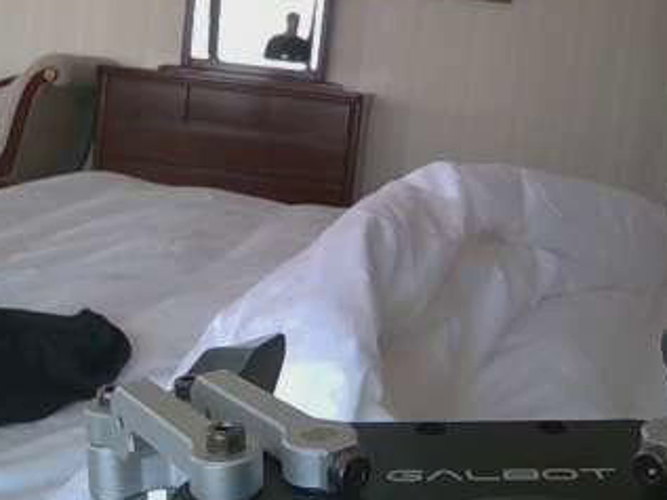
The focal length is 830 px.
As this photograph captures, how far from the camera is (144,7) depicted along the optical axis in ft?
13.142

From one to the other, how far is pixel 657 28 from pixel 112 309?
3.369 m

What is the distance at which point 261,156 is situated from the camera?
3600 mm

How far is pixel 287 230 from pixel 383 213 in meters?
1.081

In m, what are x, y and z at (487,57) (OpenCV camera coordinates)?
(0.733, -0.919, 3.866)

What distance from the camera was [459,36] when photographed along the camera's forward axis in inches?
152.03

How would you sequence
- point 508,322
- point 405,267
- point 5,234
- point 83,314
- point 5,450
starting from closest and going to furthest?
point 405,267
point 5,450
point 508,322
point 83,314
point 5,234

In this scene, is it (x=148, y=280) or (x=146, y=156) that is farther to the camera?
(x=146, y=156)

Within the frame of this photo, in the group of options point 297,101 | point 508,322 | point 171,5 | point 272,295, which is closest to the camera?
point 272,295

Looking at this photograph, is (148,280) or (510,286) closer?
(510,286)

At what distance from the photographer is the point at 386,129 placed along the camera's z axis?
399.3 centimetres

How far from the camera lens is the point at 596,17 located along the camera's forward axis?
3766 millimetres

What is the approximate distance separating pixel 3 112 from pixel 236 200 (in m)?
1.956

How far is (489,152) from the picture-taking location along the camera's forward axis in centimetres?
395.0

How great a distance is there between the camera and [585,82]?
383.1cm

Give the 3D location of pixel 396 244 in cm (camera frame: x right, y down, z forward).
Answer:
(4.8, -0.4, 62.3)

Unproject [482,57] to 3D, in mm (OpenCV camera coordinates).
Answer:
(713, -919, 3869)

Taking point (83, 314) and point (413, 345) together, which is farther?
point (83, 314)

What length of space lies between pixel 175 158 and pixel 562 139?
1.799 metres

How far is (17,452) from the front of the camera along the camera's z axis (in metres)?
0.754

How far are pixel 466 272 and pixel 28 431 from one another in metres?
0.435

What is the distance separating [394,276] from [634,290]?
2.431 ft

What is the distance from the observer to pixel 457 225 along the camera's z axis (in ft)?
2.380
